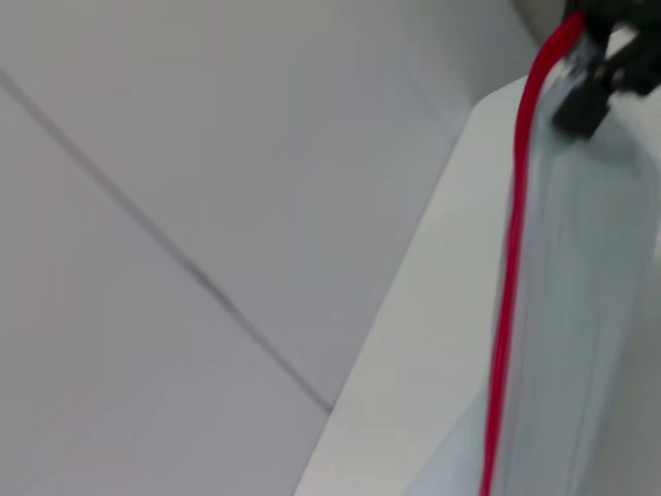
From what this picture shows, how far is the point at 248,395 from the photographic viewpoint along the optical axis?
480mm

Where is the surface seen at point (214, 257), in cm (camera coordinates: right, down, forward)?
(-8.2, 0.5, 46.9)

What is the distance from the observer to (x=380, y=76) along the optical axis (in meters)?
0.637

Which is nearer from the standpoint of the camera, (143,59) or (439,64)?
(143,59)

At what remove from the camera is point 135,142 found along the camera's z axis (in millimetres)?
439

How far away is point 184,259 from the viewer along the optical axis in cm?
45.4

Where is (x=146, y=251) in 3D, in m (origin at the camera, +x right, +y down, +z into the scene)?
(-0.123, 0.001, 0.437)

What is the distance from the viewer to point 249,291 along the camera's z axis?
487 mm

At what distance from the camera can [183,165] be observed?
0.462 metres

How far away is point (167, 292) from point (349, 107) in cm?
26.2

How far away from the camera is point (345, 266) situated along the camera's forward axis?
1.845 feet

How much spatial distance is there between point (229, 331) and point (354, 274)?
143mm

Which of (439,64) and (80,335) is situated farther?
(439,64)

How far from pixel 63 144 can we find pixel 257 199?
152 mm

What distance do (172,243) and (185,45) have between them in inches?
6.00

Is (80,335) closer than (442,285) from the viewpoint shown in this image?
Yes

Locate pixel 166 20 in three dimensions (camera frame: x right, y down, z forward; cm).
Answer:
(-11.6, -17.1, 47.0)

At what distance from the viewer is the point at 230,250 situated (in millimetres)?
480

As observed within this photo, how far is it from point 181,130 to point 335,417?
257 millimetres

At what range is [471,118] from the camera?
77.4cm

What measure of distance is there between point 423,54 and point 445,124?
81 mm
